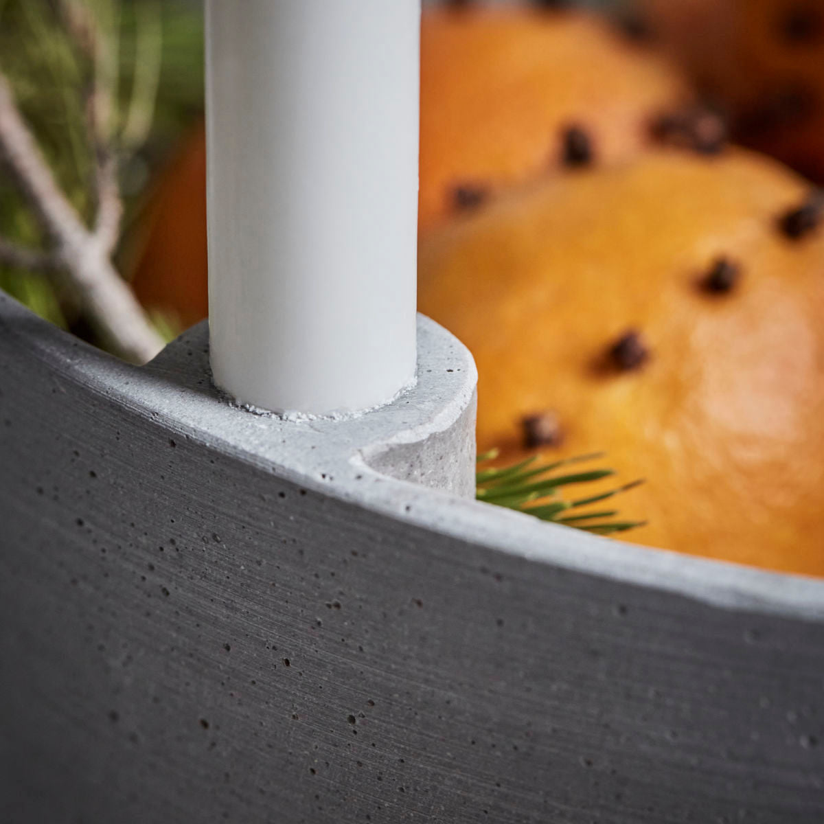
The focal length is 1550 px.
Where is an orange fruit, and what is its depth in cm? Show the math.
Position in the image: (462, 126)
Edge pixels: (136, 258), (651, 56)
Size in pixels = √((651 − 136)² + (258 − 56)²) = 553 px
True size ≈ 7.3 cm
Distance from the camera = focal length × true size ÷ size in pixels = 1550 × 7.3 ÷ 553 = 20.5 cm
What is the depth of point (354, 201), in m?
0.12
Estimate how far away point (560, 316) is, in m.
0.15
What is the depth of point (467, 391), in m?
0.12
